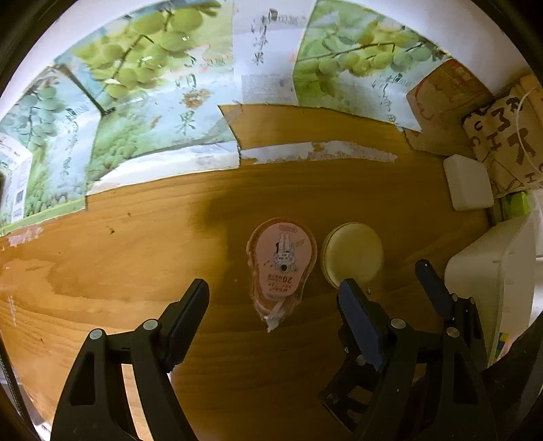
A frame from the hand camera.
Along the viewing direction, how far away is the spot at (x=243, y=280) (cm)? 14.7
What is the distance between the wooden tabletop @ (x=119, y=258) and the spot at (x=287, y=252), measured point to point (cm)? 13.6
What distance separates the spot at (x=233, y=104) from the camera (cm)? 16.3
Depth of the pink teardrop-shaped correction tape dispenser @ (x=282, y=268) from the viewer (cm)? 13.4
